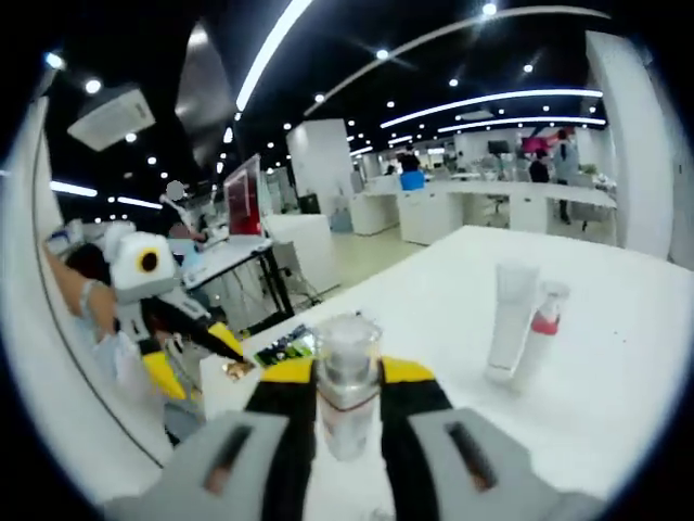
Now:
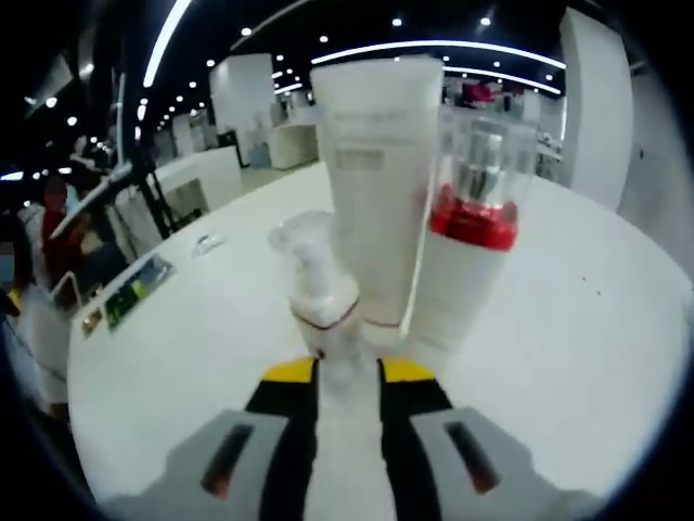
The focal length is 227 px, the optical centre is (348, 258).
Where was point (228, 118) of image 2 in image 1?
[307, 181]
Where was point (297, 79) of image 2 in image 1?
[368, 143]
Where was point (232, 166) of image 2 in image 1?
[325, 233]
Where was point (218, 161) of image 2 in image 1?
[311, 227]
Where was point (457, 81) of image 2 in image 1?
[515, 133]
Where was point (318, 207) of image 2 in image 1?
[442, 294]
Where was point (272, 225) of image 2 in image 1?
[413, 307]
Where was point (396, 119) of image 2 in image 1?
[526, 290]
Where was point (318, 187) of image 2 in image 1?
[435, 274]
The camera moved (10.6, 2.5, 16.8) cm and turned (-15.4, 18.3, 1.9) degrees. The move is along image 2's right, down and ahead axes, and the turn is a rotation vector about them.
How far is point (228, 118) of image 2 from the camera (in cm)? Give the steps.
Match in image 1: (307, 181)
Lens distortion: too large to triangulate
Depth by eye ~ 328.9 cm
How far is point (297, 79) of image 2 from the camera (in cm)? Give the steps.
Match in image 1: (368, 143)
Lens distortion: too large to triangulate
Depth by eye ~ 403.3 cm
